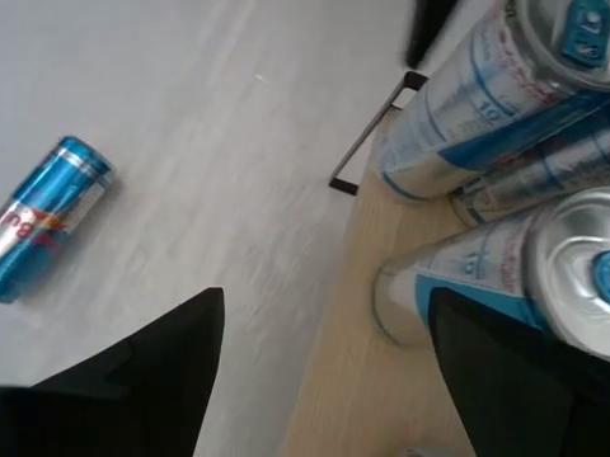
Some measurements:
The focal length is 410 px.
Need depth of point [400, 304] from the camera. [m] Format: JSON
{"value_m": 0.202}

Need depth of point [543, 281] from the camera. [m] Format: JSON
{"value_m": 0.115}

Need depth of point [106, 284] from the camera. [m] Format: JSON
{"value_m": 0.340}

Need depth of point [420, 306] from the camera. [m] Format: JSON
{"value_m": 0.182}

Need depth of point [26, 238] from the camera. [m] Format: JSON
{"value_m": 0.289}

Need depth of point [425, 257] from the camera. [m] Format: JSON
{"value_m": 0.188}

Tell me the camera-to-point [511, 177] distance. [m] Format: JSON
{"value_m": 0.207}

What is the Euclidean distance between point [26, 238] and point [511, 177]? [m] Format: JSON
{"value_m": 0.318}

